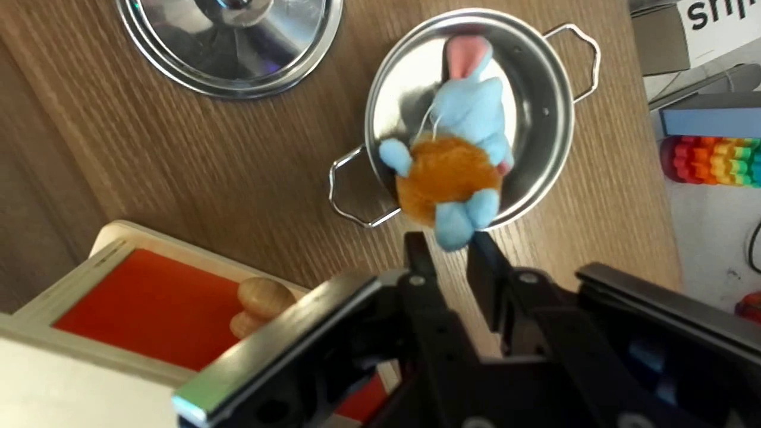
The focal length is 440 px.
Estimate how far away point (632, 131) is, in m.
0.250
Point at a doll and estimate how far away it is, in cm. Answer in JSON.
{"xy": [452, 172], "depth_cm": 18.1}
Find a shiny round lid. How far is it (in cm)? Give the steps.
Position in the image: (238, 44)
Endpoints: (139, 49), (327, 49)
Apparent size = 327 - 139 = 188 px
Actual size ≈ 8.4 cm
Depth = focal length * actual size / apparent size = 440 * 8.4 / 188 = 19.7 cm
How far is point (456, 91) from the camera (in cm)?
19.9
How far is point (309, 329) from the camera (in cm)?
9.9
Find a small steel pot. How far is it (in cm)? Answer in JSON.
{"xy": [544, 118], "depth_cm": 21.8}
